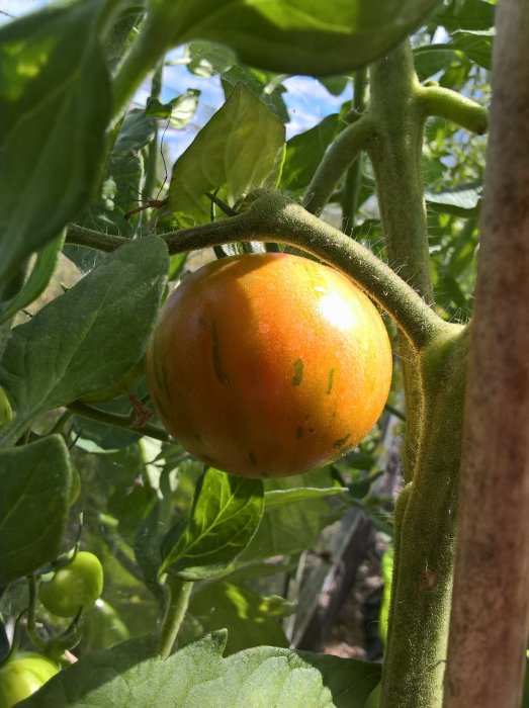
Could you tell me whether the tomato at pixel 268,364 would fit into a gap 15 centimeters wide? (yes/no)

Yes.

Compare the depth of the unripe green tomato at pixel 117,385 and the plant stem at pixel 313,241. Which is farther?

The unripe green tomato.

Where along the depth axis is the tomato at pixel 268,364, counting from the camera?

Approx. 33 centimeters.

